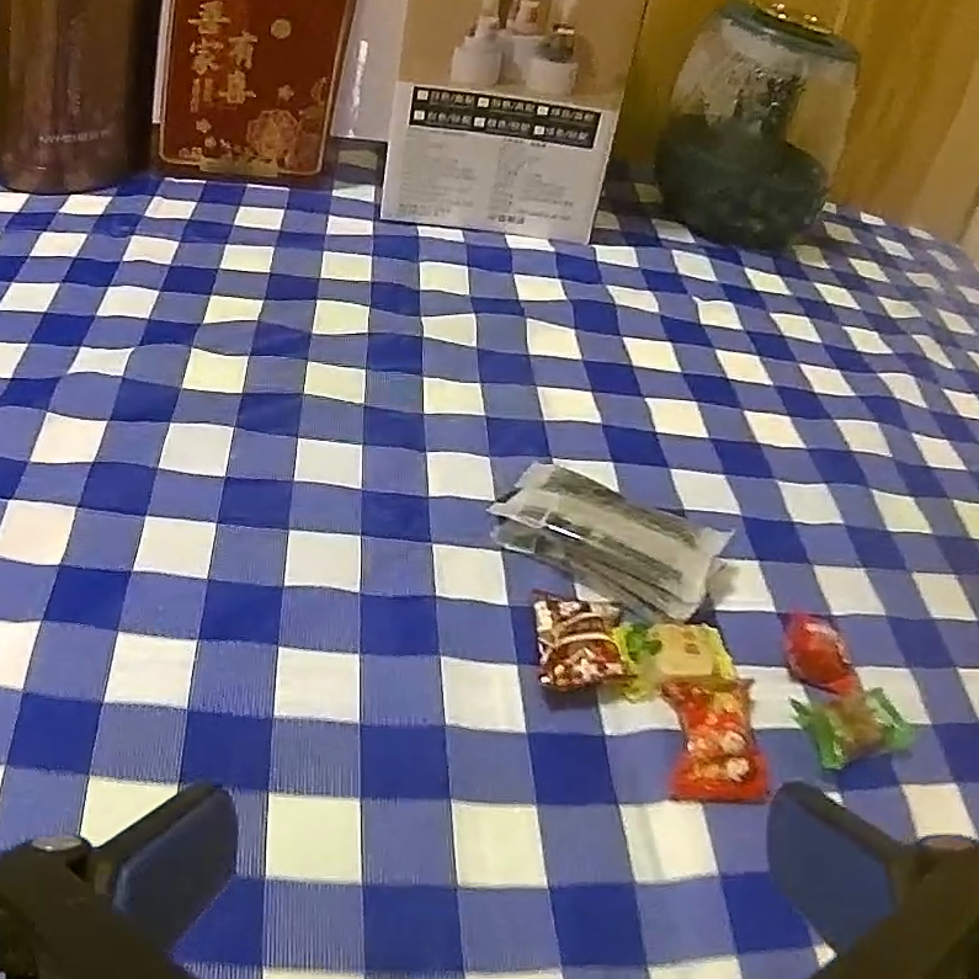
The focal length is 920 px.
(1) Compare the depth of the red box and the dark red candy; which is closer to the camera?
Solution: The dark red candy.
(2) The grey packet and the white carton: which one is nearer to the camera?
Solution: The grey packet.
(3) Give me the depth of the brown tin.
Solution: 17 inches.
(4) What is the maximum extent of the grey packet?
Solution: 4 inches.
